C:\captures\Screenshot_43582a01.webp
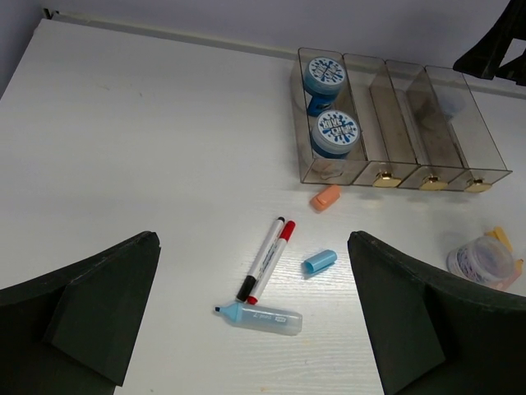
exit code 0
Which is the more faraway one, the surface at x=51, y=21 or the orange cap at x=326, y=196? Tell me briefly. Farther: the surface at x=51, y=21
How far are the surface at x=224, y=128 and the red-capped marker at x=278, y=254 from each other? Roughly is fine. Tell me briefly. 8 inches
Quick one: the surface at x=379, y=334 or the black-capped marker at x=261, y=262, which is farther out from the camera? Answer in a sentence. The black-capped marker at x=261, y=262 is further.
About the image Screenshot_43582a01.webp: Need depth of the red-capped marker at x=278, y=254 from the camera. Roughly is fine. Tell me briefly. About 16 inches.
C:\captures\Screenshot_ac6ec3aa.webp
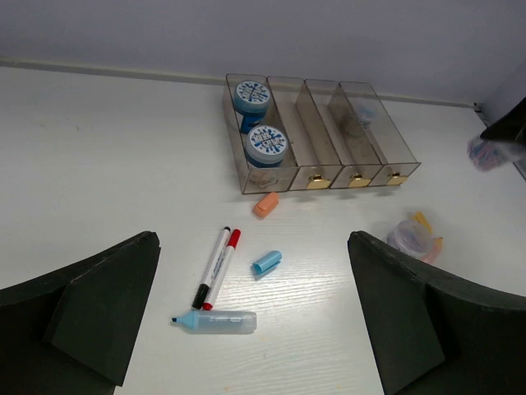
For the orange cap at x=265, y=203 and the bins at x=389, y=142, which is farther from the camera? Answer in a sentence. The farther one is the bins.
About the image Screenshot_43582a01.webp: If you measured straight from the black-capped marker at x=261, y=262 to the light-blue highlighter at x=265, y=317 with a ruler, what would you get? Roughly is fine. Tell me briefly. About 3 inches, straight-line.
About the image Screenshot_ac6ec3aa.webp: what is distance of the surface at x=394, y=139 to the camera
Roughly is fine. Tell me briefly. Somewhere near 24 inches.
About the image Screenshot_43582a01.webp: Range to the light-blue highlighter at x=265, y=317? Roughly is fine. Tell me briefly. Looks like 14 inches.
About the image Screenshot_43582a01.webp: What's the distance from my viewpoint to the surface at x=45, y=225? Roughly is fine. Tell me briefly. Approximately 15 inches.
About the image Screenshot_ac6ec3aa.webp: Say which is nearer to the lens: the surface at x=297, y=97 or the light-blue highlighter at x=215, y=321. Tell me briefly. the light-blue highlighter at x=215, y=321
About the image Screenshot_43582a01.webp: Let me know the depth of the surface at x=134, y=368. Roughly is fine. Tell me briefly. Roughly 13 inches from the viewpoint.
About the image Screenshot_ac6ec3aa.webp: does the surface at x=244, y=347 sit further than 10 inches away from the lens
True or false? True
